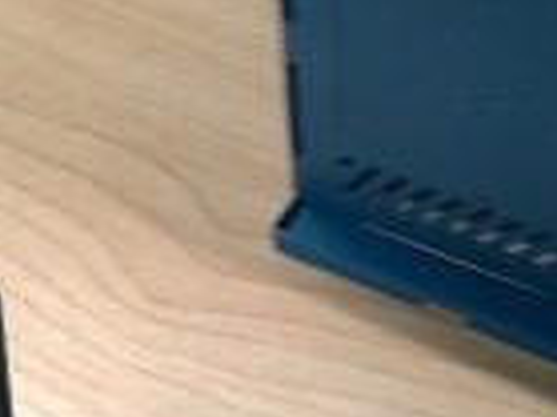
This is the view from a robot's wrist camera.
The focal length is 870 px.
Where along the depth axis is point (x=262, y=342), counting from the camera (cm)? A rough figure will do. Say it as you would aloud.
Nineteen centimetres
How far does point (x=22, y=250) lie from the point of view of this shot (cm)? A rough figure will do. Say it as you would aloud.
Twenty-one centimetres
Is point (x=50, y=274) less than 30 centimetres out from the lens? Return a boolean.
True
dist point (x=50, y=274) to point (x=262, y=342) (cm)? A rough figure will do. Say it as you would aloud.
Five centimetres
